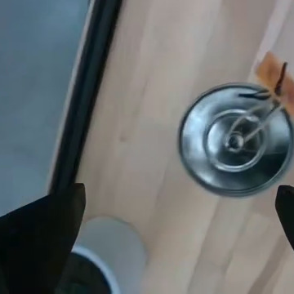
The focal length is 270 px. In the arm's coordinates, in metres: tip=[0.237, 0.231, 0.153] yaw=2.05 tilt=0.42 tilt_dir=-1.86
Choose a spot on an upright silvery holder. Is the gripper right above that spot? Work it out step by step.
Upright silvery holder: at (236, 139)
Going straight down, the gripper lands at: (203, 171)
Error right in the picture ≈ 0.021 m
Error up in the picture ≈ 0.022 m
Picture right, in the arm's axes = (cos(yaw), sin(yaw)) = (cos(2.05), sin(2.05)) = (-0.461, 0.887)
Picture up, in the arm's axes = (-sin(yaw), cos(yaw)) = (-0.887, -0.461)
Move = error right · picture right + error up · picture up = 0.021 · (-0.461, 0.887) + 0.022 · (-0.887, -0.461) = (-0.029, 0.008) m
Target = tip + move = (0.237, 0.231) + (-0.029, 0.008) = (0.208, 0.239) m
Distance to move = √((-0.029)² + 0.008²) = 0.030 m
Lined up (within 0.02 m)? 0.030 ≥ 0.02, so no
